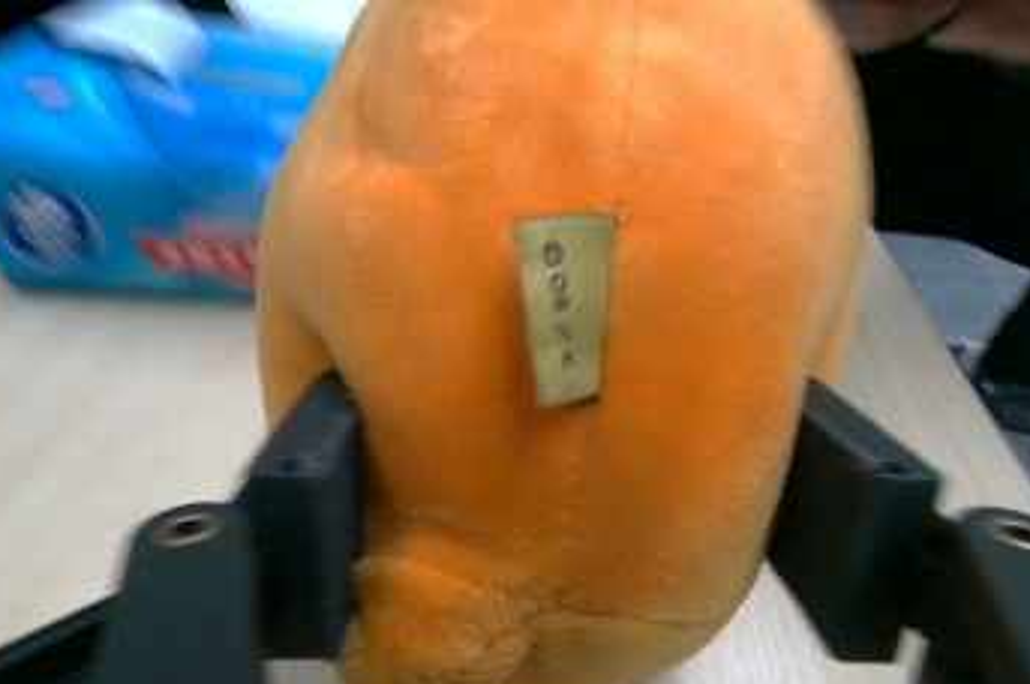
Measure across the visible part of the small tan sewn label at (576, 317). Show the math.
Actual size ≈ 2.0 cm
Endpoints: (564, 218), (587, 400)
Size in the image = sqrt((587 - 564)^2 + (400 - 218)^2) = 183 px
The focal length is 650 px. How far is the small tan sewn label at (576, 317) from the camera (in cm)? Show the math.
Distance from the camera = focal length * actual size / size in the image = 650 * 2.0 / 183 = 7.1 cm
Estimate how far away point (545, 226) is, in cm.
6.9
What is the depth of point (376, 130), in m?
0.076
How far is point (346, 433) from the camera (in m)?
0.076
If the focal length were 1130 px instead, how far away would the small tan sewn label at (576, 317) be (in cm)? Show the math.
Distance from the camera = focal length * actual size / size in the image = 1130 * 2.0 / 183 = 12.3 cm
